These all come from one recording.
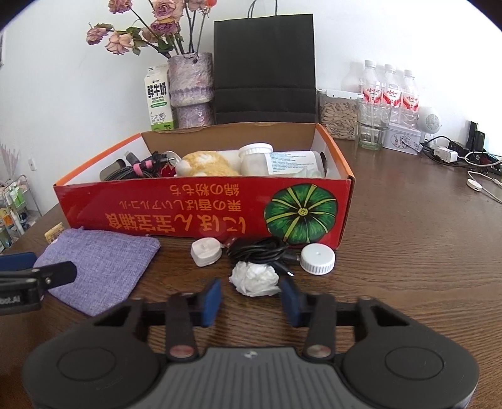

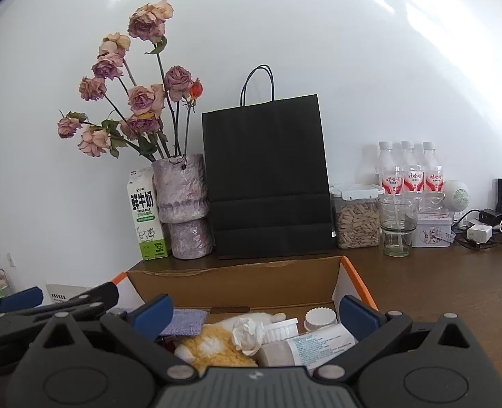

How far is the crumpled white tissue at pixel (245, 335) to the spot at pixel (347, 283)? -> 14.6 centimeters
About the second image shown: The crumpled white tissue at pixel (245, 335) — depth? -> 18.6 centimeters
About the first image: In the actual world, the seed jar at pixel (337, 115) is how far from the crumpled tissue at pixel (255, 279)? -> 49.8 centimeters
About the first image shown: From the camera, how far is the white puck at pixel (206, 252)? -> 19.6 centimeters
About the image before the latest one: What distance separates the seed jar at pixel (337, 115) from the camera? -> 49.4 centimeters
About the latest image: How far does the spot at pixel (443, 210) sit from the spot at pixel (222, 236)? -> 54.0 centimeters
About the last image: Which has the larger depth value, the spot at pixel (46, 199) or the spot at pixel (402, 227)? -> the spot at pixel (46, 199)
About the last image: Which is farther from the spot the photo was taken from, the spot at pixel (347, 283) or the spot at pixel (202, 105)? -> the spot at pixel (202, 105)
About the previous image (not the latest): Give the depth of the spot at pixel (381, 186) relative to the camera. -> 30.9 centimeters
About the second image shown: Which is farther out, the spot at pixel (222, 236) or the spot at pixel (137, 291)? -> the spot at pixel (222, 236)
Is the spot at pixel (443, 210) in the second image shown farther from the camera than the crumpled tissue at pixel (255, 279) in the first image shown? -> yep
